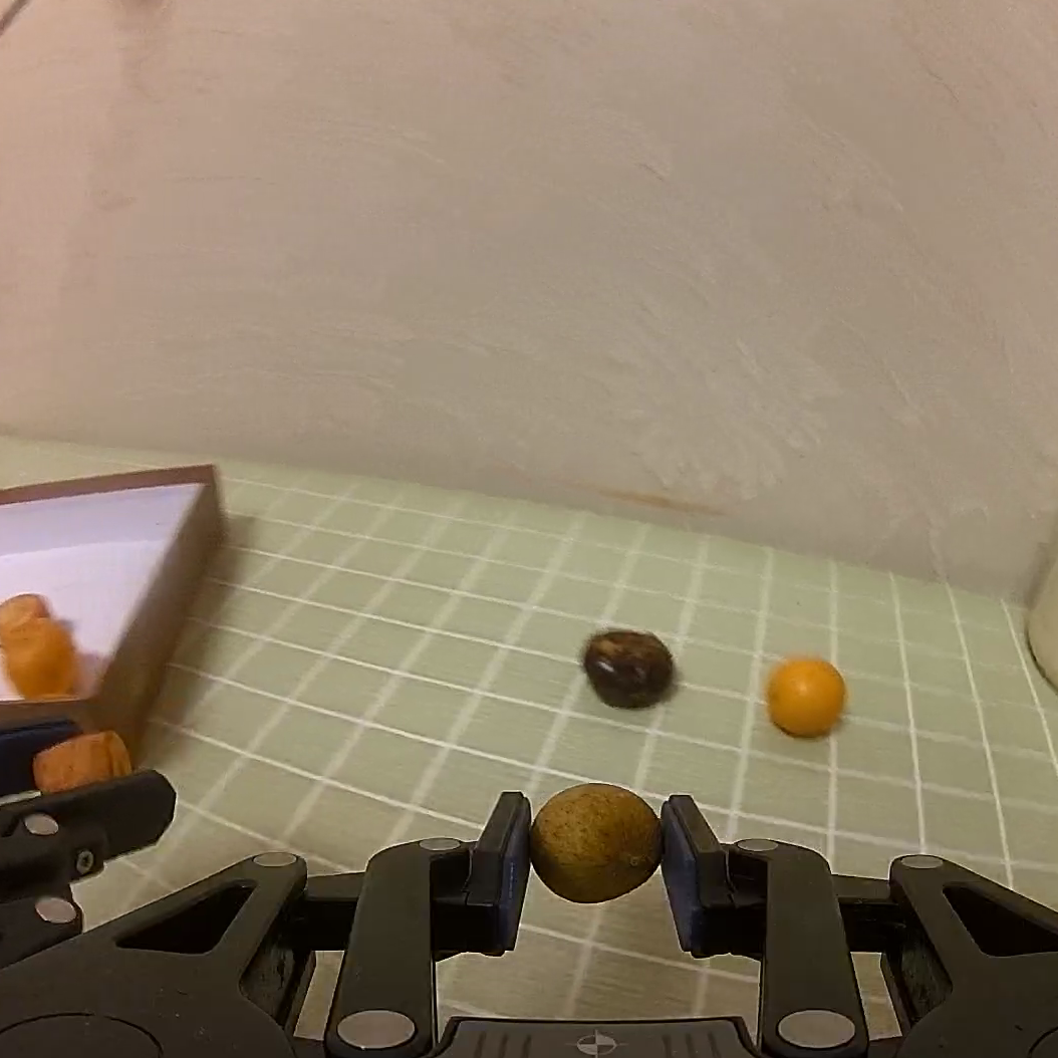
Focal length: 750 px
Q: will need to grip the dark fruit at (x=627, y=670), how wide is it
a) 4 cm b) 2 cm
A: a)
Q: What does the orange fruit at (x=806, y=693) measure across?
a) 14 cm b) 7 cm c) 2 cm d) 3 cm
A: d)
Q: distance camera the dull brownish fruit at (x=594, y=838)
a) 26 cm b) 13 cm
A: b)
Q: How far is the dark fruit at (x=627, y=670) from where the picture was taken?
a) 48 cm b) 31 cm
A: b)
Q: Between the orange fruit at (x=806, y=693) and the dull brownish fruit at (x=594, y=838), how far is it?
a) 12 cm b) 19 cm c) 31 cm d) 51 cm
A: b)
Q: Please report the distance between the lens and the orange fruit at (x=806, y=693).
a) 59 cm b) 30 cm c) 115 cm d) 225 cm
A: b)
